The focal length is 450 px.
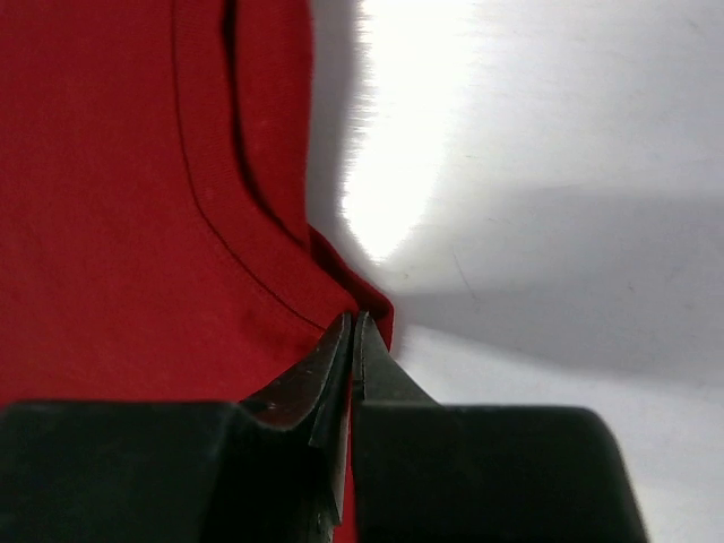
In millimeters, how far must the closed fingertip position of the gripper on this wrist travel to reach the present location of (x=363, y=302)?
10

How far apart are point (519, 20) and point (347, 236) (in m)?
0.080

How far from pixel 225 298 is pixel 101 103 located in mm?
81

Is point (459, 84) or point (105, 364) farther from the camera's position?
point (105, 364)

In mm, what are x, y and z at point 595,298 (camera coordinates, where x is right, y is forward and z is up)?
(68, 134, -9)

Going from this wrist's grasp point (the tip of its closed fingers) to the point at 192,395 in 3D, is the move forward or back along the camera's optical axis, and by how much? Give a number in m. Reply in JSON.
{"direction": "forward", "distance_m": 0.061}

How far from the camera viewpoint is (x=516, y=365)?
0.152 meters

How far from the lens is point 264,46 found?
0.127 metres

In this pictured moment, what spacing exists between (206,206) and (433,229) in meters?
0.081

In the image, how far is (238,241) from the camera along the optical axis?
0.161m

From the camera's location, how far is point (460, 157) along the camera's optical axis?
129 millimetres

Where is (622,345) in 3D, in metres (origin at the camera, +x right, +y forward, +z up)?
(0.078, 0.138, -0.024)

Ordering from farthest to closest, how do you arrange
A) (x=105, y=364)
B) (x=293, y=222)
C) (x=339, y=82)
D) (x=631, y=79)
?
(x=105, y=364) > (x=293, y=222) > (x=339, y=82) > (x=631, y=79)

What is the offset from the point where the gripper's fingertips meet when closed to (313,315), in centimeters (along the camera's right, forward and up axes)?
(-1.6, 1.3, 0.2)

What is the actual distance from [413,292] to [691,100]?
0.092 metres

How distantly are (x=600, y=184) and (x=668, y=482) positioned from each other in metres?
0.111

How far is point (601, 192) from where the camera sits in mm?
121

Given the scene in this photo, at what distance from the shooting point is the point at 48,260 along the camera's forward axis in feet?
0.659

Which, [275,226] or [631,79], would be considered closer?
[631,79]

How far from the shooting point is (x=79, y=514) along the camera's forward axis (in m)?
0.029

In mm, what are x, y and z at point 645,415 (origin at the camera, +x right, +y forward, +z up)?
(91, 145, -48)

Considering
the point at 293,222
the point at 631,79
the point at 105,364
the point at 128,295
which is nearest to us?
the point at 631,79

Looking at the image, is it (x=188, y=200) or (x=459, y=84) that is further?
(x=188, y=200)

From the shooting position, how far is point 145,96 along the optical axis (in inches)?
5.82

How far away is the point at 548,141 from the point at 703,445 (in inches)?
4.42

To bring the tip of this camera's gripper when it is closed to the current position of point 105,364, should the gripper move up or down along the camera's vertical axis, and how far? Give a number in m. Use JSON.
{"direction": "down", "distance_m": 0.030}

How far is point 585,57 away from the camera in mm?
109
